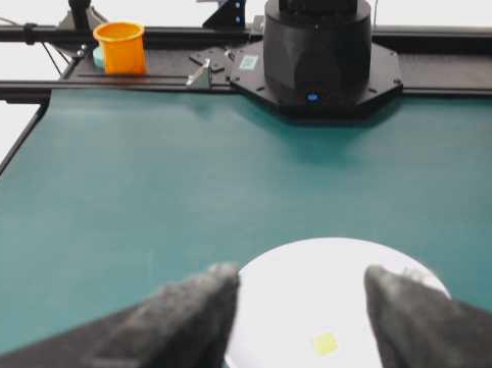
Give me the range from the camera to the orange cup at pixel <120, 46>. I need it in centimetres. 82
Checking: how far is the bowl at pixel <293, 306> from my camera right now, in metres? 0.48
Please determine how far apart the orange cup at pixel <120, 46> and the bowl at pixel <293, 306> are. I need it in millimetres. 508
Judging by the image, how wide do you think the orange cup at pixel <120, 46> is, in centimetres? 6
